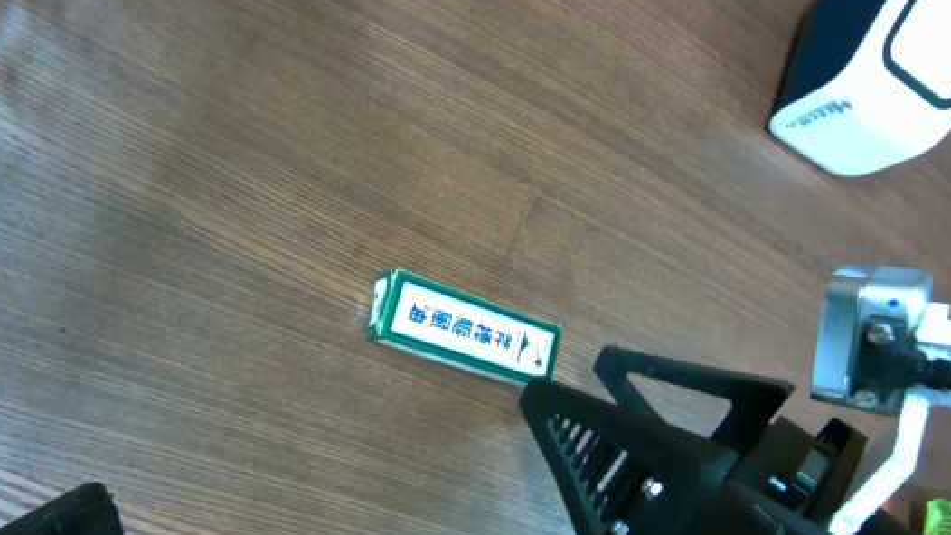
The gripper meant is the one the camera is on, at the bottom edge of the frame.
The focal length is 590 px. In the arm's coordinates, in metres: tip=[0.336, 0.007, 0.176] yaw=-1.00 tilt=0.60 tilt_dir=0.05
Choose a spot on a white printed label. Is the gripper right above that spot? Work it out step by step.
White printed label: pixel (438, 320)
Spot straight below the gripper: (280, 400)
Offset right in the picture ≈ 0.068 m
Offset up in the picture ≈ 0.037 m
Picture right, in the arm's axes = (cos(yaw), sin(yaw)) = (cos(-1.00), sin(-1.00)) = (0.540, -0.841)
Picture up, in the arm's axes = (-sin(yaw), cos(yaw)) = (0.841, 0.540)
Move = offset right × picture right + offset up × picture up = 0.068 × (0.540, -0.841) + 0.037 × (0.841, 0.540) = (0.068, -0.037) m
Goal = tip + move = (0.336, 0.007) + (0.068, -0.037) = (0.404, -0.030) m
Distance to move = √(0.068² + (-0.037)²) = 0.077 m
Lined up (within 0.02 m)? 0.077 ≥ 0.02, so no
